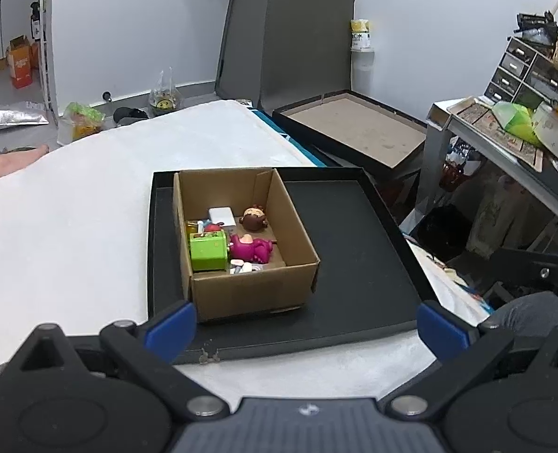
Relative to the camera, the surface at x=174, y=409 sits at a depth of 5.9 cm.
Out of the surface at x=89, y=131 and the surface at x=347, y=368, the one further from the camera is the surface at x=89, y=131.
As for the surface at x=195, y=113 and the surface at x=131, y=86, the farther away is the surface at x=131, y=86.
By my estimate, the surface at x=73, y=239 is 49.1 cm from the camera.
